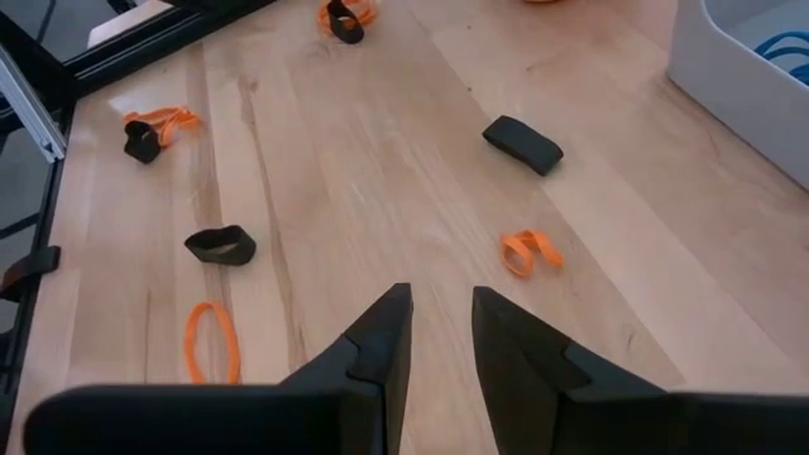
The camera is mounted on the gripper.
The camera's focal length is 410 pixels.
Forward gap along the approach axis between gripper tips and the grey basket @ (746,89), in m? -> 0.151 m.
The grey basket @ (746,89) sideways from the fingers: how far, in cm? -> Right by 18.3 cm.
